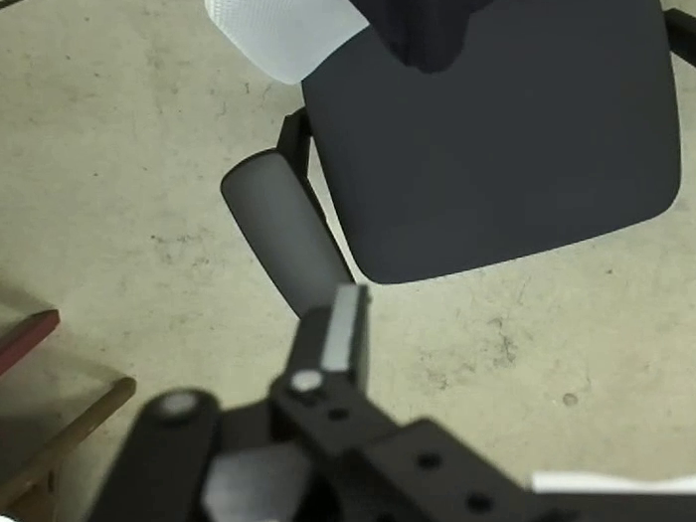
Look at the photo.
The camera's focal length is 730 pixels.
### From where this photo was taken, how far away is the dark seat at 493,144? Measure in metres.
1.00

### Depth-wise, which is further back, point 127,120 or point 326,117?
point 127,120

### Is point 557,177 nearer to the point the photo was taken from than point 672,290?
yes

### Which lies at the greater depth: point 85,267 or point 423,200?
point 85,267

